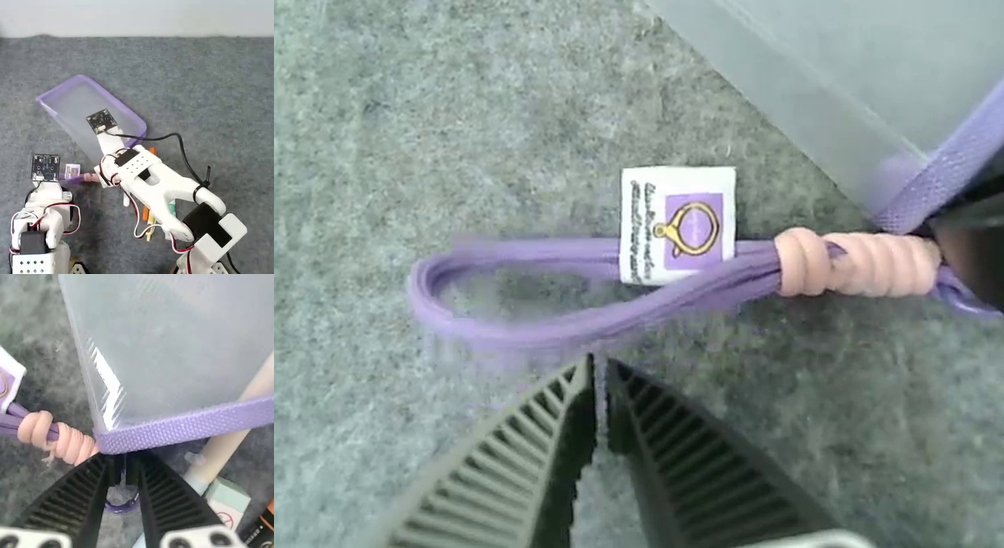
[request] How far is pixel <871, 287> from me, looking through this camera in cm? Tell me briefly.
[reply] Along the camera's viewing axis, pixel <871, 287> is 14.5 cm out.
[request] Tell me if pixel <650, 457> is farther away than pixel <992, 496>. True or false?
[reply] False
[request] Let me know the depth of pixel <543, 528>. Measure in cm. Tell me briefly.
[reply] From the lens, pixel <543, 528> is about 8.4 cm away.
[request] Tell me the distance from the camera to the white tag at pixel <680, 221>. Measure in cm. Answer in a sentence.
[reply] From the viewpoint of this photo, the white tag at pixel <680, 221> is 15.3 cm away.
